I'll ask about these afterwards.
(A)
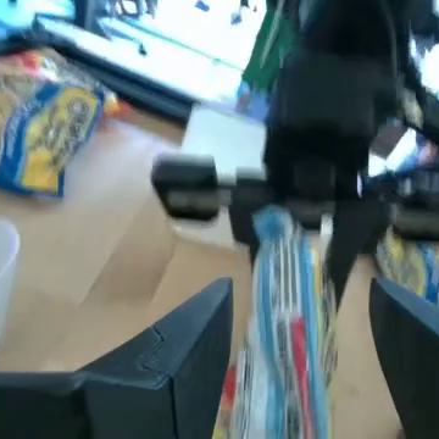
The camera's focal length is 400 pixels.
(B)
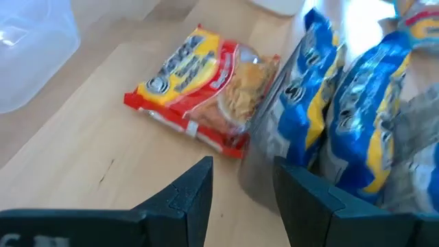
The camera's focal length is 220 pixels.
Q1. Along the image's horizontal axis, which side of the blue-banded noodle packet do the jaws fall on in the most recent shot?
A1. left

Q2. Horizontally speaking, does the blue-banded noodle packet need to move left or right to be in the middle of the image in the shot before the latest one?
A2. right

